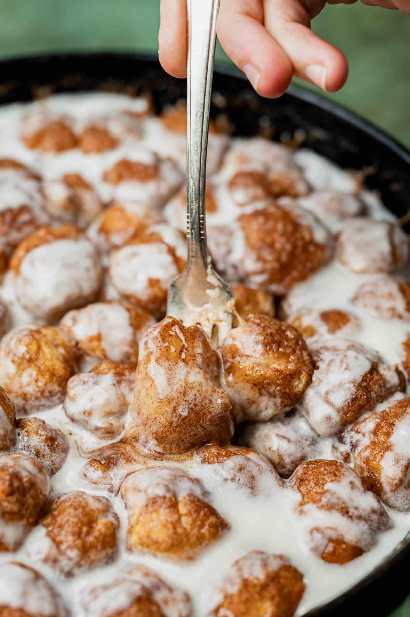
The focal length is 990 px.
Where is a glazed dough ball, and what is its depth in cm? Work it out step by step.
Pixel: (180, 390)
Endpoints: (168, 317), (188, 449)
Size in the image = √((188 − 168)² + (449 − 317)²) = 134 px
Actual size ≈ 4.8 cm
Distance from the camera = focal length × actual size / size in the image = 990 × 4.8 / 134 = 35.5 cm
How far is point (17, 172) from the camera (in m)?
0.46
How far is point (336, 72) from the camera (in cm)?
32.7
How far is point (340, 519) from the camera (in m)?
0.34
